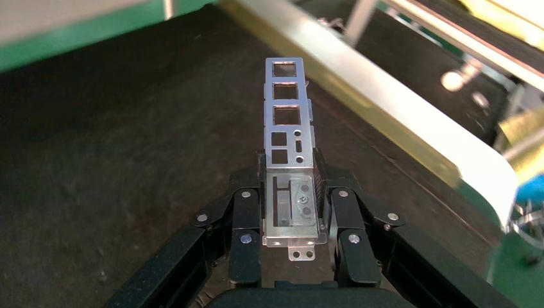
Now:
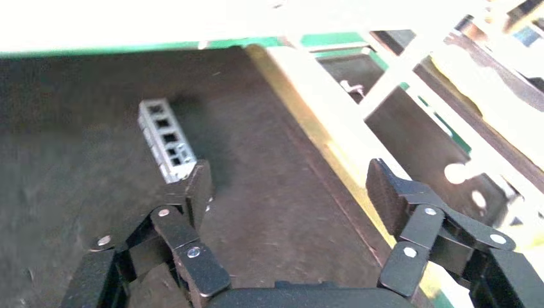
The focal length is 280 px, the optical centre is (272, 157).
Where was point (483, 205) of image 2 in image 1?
[485, 104]
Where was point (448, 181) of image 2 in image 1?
[447, 90]
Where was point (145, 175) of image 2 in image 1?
[166, 147]
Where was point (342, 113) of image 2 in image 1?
[329, 45]
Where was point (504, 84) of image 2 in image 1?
out of view
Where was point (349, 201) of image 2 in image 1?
[361, 123]
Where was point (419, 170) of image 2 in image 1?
[417, 86]
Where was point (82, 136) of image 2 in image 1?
[95, 128]
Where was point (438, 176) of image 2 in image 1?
[436, 88]
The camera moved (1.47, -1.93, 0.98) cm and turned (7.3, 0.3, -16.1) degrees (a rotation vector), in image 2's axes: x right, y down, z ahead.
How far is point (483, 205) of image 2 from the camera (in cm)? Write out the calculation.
In image 1: (485, 104)
Lens distortion: small
Corrected for the turn = (485, 104) rotated by (-7.3, -0.3, 16.1) degrees = (484, 200)
Shift in y = 200 - 205 = -5 px, too small to triangulate
Depth by eye ≈ 118.7 cm
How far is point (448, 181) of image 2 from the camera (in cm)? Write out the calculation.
In image 1: (447, 90)
Lens distortion: small
Corrected for the turn = (447, 90) rotated by (-7.3, -0.3, 16.1) degrees = (450, 176)
Shift in y = 176 - 181 = -5 px, too small to triangulate
Depth by eye ≈ 115.7 cm
